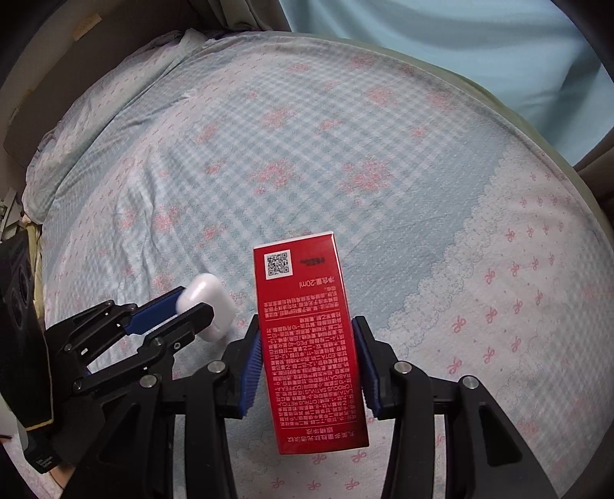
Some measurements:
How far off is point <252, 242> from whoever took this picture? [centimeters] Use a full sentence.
The camera sees point <252, 242> at a depth of 24.1 cm.
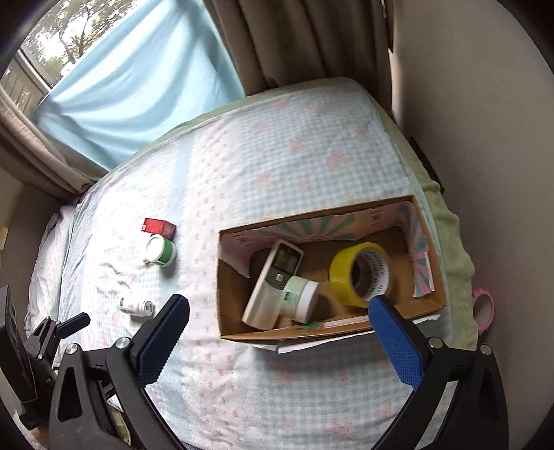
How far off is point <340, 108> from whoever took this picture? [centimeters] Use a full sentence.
The camera sees point <340, 108> at a depth of 49.6 cm.
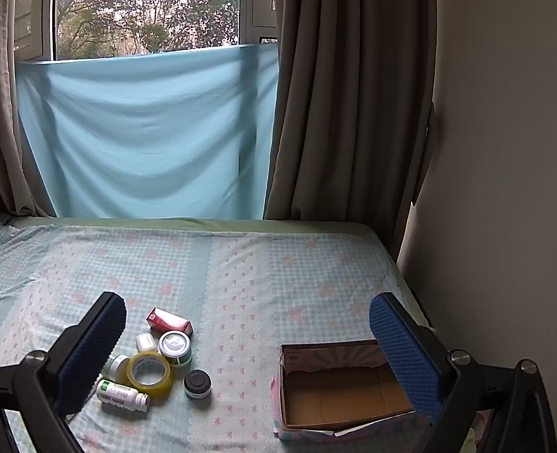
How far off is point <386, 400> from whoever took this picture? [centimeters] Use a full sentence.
The camera sees point <386, 400> at a depth of 50.6 cm.
